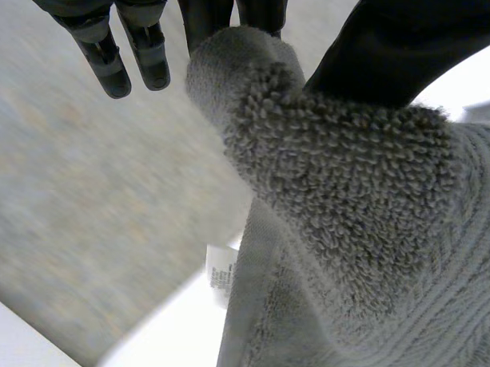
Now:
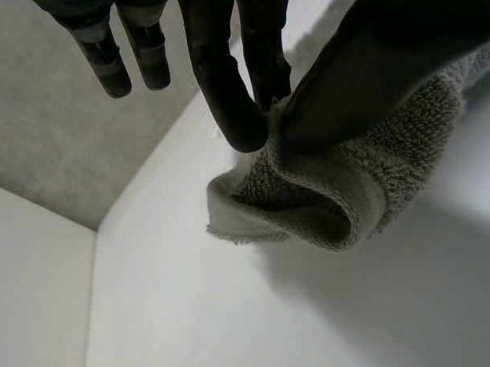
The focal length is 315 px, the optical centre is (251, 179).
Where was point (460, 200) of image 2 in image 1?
out of view
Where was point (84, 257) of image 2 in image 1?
out of view
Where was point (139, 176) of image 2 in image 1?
[155, 322]
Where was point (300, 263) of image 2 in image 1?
out of view
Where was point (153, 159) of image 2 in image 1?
[174, 306]
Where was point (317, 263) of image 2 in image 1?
out of view
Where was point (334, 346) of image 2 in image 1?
out of view
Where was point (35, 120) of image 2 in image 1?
[72, 247]
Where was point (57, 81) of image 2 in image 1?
[104, 215]
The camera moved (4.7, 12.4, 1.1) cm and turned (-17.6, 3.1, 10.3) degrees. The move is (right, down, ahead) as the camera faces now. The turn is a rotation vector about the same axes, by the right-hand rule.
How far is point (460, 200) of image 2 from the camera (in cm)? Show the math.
Match in image 1: out of view, so can't triangulate
Depth ~ 15.5 cm
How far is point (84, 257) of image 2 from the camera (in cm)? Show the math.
Match in image 1: out of view, so can't triangulate
Depth ~ 58.1 cm
